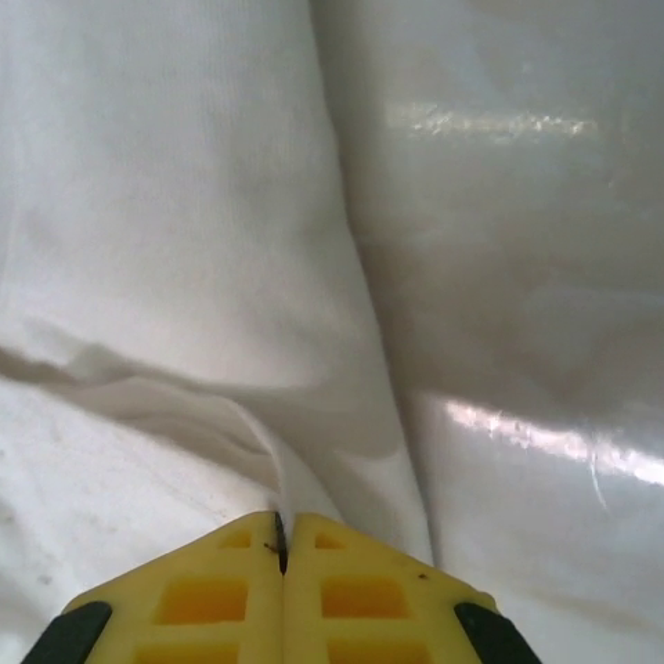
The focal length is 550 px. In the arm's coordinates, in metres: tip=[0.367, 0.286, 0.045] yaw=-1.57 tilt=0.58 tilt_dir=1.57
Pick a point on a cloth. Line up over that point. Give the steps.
Cloth: pixel (98, 249)
Where the gripper would land: (335, 484)
Error right in the picture ≈ -0.056 m
Error up in the picture ≈ 0.040 m
Picture right, in the arm's axes = (cos(yaw), sin(yaw)) = (cos(-1.57), sin(-1.57)) = (0.001, -1.000)
Picture up, in the arm's axes = (-sin(yaw), cos(yaw)) = (1.000, 0.001)
Move = error right × picture right + error up × picture up = -0.056 × (0.001, -1.000) + 0.040 × (1.000, 0.001) = (0.040, 0.056) m
New position = tip + move = (0.367, 0.286) + (0.040, 0.056) = (0.407, 0.342) m
Length of the move = √(0.040² + 0.056²) = 0.069 m
Lined up to begin with (within 0.02 m)? 0.069 ≥ 0.02, so no
